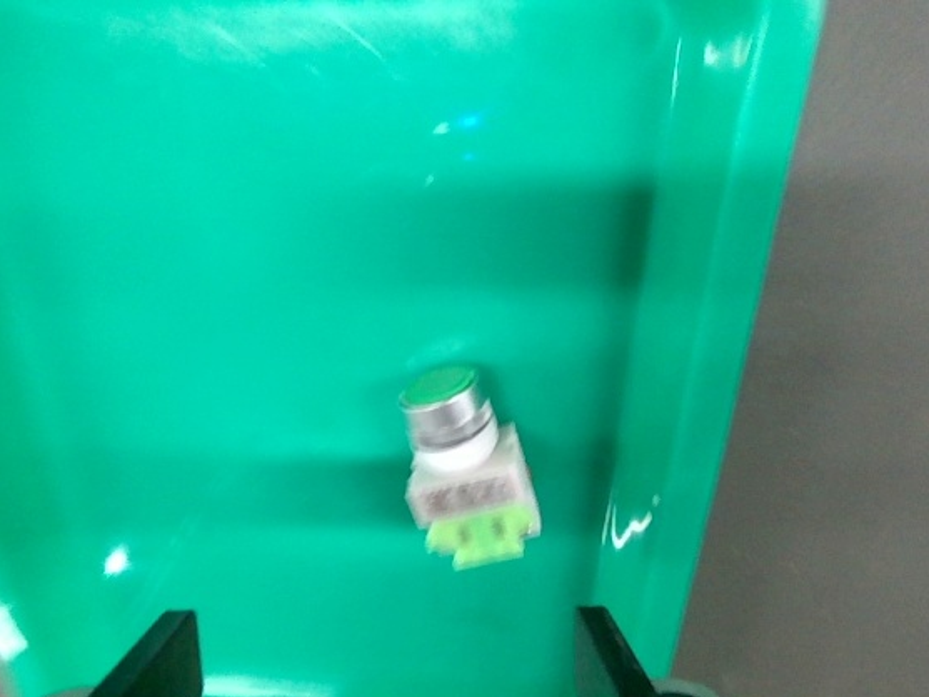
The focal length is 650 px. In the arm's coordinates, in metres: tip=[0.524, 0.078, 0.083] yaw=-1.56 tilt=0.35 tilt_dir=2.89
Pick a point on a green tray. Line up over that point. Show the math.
Green tray: at (194, 229)
Where the gripper would land: (416, 516)
Error right in the picture ≈ -0.073 m
Error up in the picture ≈ 0.093 m
Picture right, in the arm's axes = (cos(yaw), sin(yaw)) = (cos(-1.56), sin(-1.56)) = (0.011, -1.000)
Picture up, in the arm's axes = (-sin(yaw), cos(yaw)) = (1.000, 0.011)
Move = error right × picture right + error up × picture up = -0.073 × (0.011, -1.000) + 0.093 × (1.000, 0.011) = (0.092, 0.074) m
Goal = tip + move = (0.524, 0.078) + (0.092, 0.074) = (0.616, 0.152) m
Distance to move = √(0.092² + 0.074²) = 0.118 m
Lined up already (within 0.02 m)? 0.118 ≥ 0.02, so no
